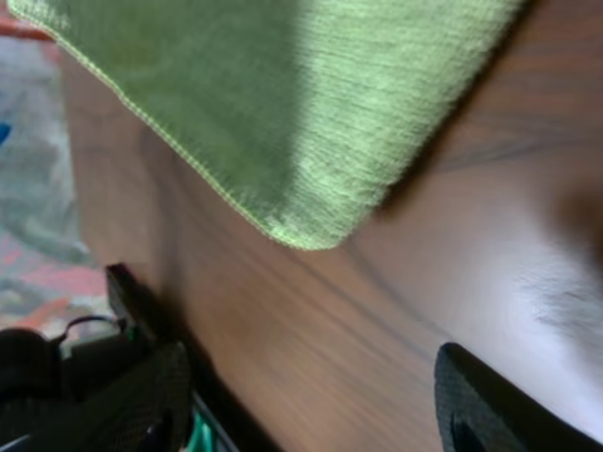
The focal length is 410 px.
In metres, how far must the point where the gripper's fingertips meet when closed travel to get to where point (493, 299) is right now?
0.07

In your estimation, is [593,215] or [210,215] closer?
[593,215]

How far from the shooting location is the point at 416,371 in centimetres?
15.3

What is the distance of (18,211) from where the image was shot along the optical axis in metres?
1.01

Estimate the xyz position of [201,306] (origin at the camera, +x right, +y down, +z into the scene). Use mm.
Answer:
(-79, 65, 327)

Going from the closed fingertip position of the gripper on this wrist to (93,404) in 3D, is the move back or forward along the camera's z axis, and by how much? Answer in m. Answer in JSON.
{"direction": "back", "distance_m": 0.032}

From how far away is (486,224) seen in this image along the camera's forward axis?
0.12m

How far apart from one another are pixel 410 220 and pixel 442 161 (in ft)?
0.08

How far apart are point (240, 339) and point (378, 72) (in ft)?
0.67

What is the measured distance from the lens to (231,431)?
277 mm

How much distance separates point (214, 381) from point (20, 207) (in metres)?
0.95

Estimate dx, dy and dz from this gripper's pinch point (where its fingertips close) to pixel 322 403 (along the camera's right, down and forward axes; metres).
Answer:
(0.009, 0.057, 0.113)

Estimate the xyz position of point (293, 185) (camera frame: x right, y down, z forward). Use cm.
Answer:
(-0.3, -1.6, 15.5)

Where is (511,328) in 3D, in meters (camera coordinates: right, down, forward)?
(0.063, 0.030, 0.120)

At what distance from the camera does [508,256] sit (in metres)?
0.12

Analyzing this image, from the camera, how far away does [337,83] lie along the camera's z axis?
0.15 metres

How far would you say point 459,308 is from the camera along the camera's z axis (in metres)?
0.13

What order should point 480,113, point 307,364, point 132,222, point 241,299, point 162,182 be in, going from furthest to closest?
point 132,222 → point 162,182 → point 241,299 → point 307,364 → point 480,113

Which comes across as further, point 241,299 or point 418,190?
point 241,299

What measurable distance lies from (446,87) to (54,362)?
38.1 centimetres

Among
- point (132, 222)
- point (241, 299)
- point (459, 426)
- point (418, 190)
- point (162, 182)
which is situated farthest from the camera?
point (132, 222)

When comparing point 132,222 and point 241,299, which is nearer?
point 241,299

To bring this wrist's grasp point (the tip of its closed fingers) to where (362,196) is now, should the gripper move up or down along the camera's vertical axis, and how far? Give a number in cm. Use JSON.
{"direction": "up", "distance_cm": 4.5}

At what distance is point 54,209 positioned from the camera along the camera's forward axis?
1.06m

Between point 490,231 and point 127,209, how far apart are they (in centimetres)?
44.1

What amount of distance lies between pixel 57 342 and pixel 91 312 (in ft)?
2.89

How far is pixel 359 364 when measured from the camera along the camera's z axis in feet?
0.59
